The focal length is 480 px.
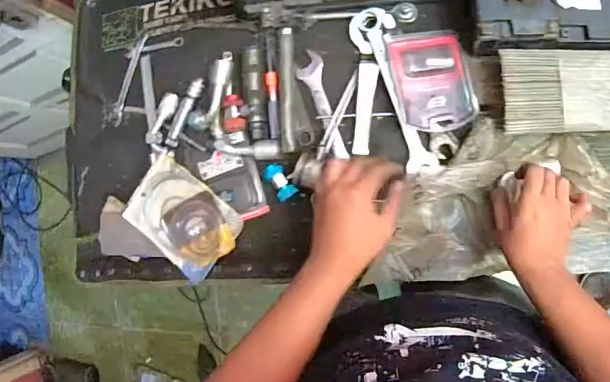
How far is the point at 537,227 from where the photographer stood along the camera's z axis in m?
0.504

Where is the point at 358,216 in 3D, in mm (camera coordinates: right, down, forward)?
(58, 28, 520)

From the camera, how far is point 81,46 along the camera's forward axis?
2.500ft

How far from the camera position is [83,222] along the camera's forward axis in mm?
759

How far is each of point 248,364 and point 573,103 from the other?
501mm

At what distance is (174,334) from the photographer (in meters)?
1.549

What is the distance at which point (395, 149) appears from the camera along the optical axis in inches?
26.10

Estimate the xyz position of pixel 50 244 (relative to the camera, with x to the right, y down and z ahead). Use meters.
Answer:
(-0.978, 0.193, 1.642)

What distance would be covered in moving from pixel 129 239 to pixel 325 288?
0.376 m

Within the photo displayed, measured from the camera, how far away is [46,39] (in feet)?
2.695

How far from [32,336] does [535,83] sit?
1.910 metres

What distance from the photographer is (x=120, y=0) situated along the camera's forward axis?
748mm

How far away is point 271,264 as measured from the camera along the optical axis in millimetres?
682

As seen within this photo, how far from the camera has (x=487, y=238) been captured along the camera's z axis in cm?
63.2

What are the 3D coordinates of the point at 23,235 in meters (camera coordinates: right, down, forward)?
(-1.135, 0.166, 1.685)
